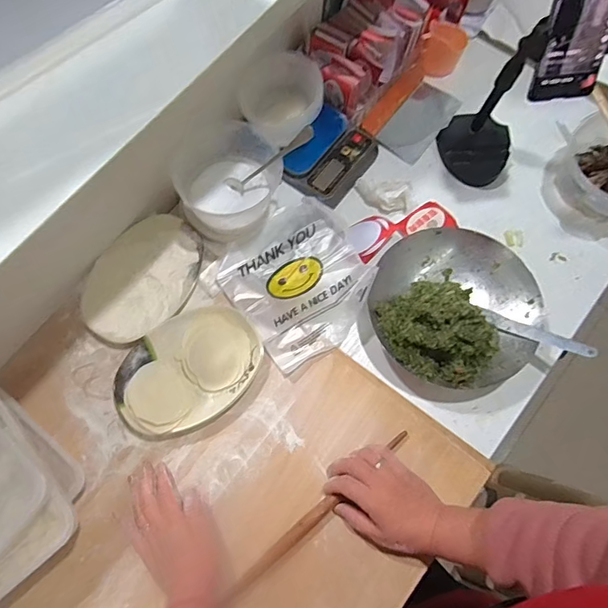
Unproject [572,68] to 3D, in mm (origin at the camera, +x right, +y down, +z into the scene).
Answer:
(289, -254, 533)

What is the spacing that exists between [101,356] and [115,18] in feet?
1.300

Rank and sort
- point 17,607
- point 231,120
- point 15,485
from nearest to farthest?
point 15,485 < point 17,607 < point 231,120

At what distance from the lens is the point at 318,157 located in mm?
686

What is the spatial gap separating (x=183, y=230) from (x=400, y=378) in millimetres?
373

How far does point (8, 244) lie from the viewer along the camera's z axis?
0.347m

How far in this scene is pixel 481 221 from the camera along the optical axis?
27.76 inches

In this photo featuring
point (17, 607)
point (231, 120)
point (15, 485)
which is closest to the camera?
point (15, 485)

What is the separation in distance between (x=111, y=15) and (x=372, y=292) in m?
0.429

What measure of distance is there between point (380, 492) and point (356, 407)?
0.369 feet

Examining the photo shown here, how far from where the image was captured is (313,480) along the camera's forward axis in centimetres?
53.9

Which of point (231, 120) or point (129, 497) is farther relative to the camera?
point (231, 120)

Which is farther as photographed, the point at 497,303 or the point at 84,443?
the point at 497,303

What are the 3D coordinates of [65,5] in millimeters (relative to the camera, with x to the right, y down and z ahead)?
(-239, -294, 429)

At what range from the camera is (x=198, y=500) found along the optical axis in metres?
0.492

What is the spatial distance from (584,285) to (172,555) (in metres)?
0.664

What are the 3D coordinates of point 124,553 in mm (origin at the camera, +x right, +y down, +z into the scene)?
(-219, 306, 495)

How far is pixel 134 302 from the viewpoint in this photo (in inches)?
23.34

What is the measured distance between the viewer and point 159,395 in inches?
21.48

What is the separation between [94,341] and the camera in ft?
1.915

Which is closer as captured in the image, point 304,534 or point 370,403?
point 304,534

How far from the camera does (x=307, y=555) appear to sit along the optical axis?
0.506 m

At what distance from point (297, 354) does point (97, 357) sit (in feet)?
0.907
